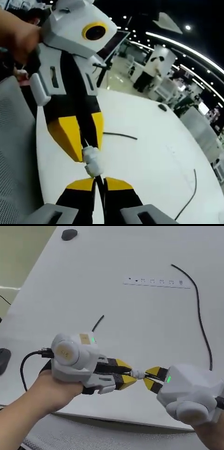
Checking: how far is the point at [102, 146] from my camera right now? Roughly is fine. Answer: 36 centimeters
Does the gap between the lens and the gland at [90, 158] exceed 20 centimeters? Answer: no
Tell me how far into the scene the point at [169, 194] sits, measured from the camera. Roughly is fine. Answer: 30 centimeters
